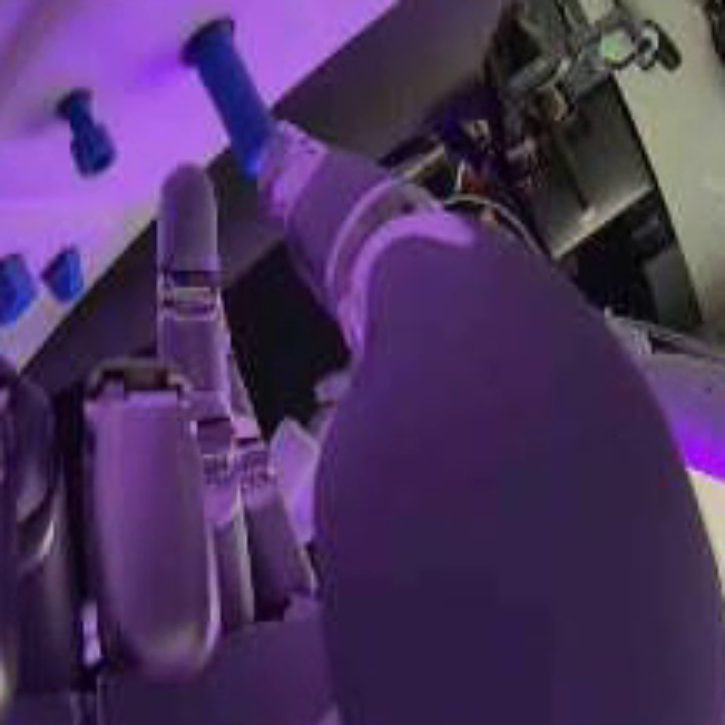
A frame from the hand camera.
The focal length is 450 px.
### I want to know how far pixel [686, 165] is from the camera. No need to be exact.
218 centimetres

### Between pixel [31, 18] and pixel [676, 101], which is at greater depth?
Pixel [676, 101]

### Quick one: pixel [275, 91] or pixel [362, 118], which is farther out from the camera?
Pixel [362, 118]

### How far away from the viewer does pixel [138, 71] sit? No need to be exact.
13 centimetres

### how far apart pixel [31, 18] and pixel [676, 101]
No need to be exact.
295 centimetres

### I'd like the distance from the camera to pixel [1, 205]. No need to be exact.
13 centimetres

